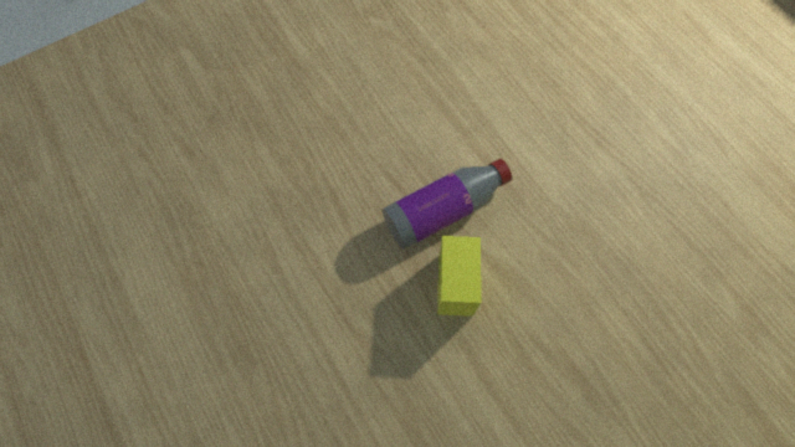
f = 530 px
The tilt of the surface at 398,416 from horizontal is 0 deg.
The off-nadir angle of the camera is 22 deg.
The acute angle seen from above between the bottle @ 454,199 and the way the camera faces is 62 deg.
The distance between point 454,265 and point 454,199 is 80mm.
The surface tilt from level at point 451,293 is 0 deg.
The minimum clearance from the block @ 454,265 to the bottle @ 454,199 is 19mm.
